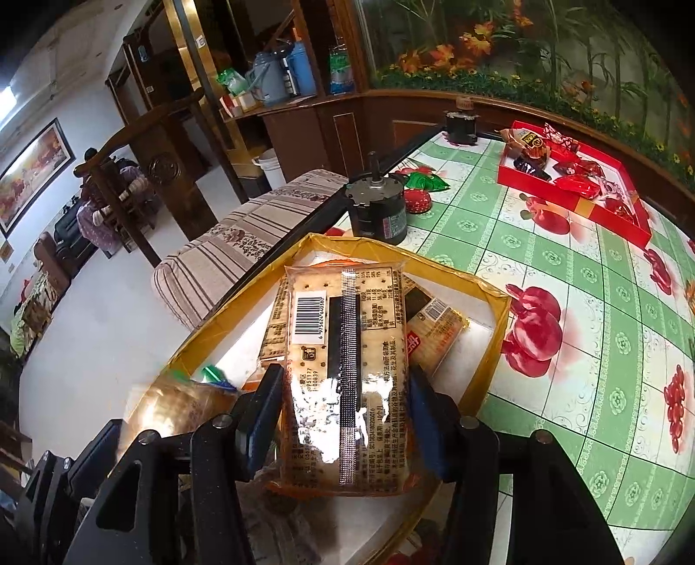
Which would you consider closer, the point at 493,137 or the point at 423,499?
the point at 423,499

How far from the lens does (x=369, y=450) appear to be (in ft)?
0.303

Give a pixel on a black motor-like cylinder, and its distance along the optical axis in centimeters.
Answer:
(378, 213), 22.7 centimeters

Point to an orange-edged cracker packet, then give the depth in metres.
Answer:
[342,347], 0.113 metres

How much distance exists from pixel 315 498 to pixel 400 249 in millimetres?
182

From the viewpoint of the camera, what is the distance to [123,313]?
5.044 feet

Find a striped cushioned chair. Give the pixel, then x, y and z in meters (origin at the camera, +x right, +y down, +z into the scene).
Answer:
[243, 252], at (-0.239, -0.114, 0.603)

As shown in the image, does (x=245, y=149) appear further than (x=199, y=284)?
Yes

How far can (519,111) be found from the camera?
0.671 m

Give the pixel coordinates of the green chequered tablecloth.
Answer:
(608,347)

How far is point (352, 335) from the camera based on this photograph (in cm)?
11.6

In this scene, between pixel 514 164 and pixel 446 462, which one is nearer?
pixel 446 462

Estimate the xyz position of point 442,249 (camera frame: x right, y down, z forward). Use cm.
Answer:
(9.7, -5.0, 24.6)

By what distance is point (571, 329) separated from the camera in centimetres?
16.4

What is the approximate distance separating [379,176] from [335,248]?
8.3 centimetres

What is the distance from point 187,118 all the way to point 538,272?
13.456ft

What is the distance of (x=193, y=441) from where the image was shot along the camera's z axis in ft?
0.206

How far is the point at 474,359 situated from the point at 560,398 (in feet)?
0.259

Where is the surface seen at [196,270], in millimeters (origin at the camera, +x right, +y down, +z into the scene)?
(-342, -68, 552)

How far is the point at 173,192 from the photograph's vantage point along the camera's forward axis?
0.617 metres

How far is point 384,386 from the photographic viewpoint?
10.4cm
